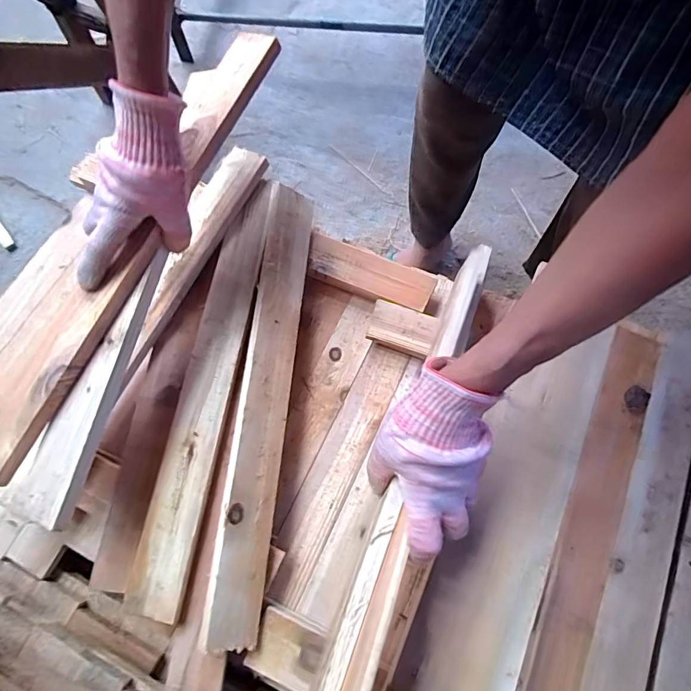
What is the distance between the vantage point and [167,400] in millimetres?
488

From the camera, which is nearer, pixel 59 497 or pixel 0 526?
pixel 59 497

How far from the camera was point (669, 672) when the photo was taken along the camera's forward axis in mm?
386

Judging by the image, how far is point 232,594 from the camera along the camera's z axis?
0.409 meters

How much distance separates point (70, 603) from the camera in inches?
18.37

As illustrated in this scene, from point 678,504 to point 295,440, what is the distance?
405mm

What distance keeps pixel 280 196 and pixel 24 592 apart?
20.72 inches

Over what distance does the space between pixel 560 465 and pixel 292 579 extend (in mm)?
309

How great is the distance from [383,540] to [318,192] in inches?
34.17

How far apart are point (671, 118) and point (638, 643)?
0.437m

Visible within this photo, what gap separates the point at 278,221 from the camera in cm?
53.1

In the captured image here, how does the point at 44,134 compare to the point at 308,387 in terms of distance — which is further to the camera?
the point at 44,134

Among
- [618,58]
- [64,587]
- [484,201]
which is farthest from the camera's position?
[484,201]

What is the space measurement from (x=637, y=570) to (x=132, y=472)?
20.27 inches

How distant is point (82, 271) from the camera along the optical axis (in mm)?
395

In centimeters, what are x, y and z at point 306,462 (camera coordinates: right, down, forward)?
(-4.6, 13.8, 50.8)

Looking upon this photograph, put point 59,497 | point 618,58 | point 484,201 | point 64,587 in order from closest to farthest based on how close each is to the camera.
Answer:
point 59,497, point 618,58, point 64,587, point 484,201

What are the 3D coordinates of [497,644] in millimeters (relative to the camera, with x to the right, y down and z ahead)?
(140, 275, 397)

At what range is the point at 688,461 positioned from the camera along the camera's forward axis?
0.446 meters

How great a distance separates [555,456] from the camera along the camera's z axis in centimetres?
45.2

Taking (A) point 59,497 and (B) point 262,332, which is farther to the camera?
(B) point 262,332

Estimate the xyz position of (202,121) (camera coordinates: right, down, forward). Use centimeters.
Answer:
(-14.5, -22.7, 43.7)

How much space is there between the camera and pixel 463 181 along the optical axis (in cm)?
71.3
